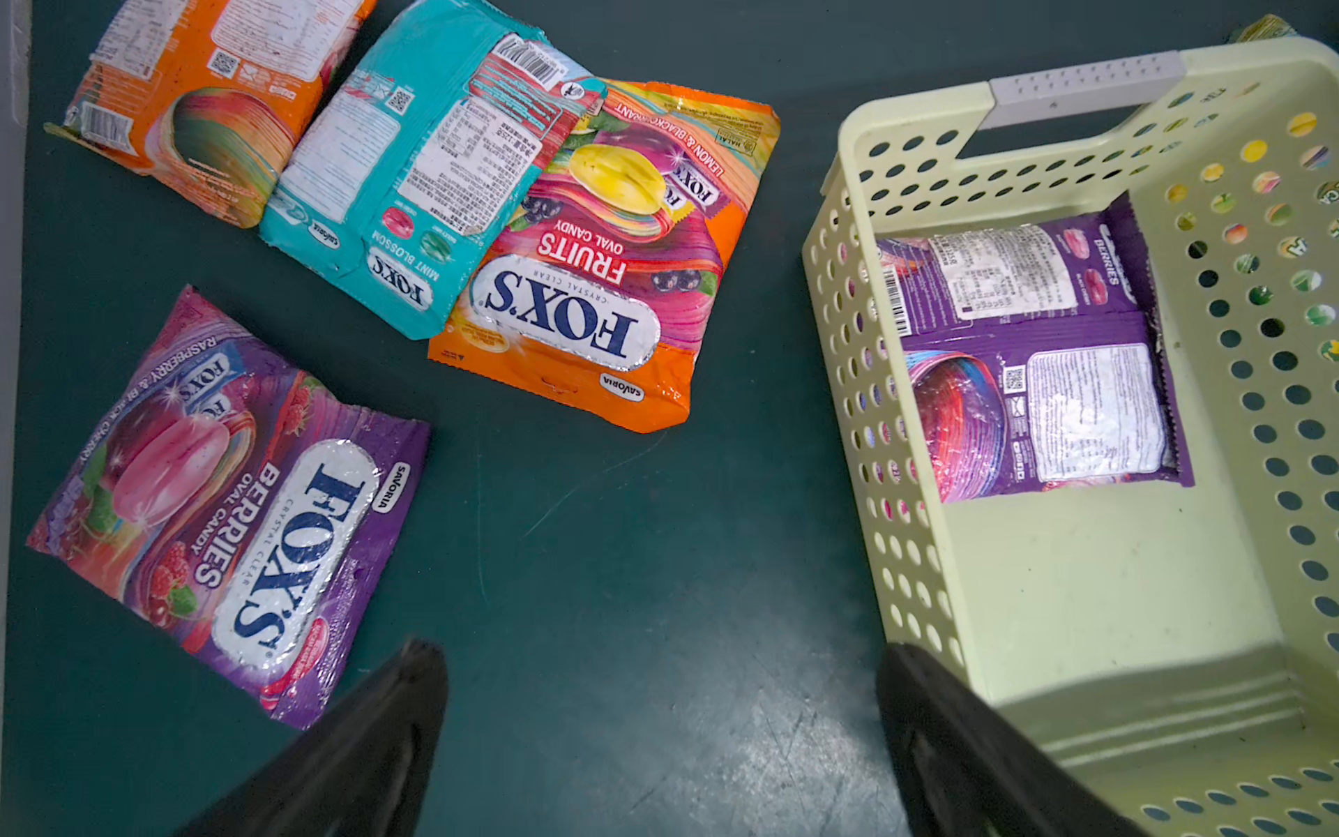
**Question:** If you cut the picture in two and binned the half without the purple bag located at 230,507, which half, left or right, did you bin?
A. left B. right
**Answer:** B

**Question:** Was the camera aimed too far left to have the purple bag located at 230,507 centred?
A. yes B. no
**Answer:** B

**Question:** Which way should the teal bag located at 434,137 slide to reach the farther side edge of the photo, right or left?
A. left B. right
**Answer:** B

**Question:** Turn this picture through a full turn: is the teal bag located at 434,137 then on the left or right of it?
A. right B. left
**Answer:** B

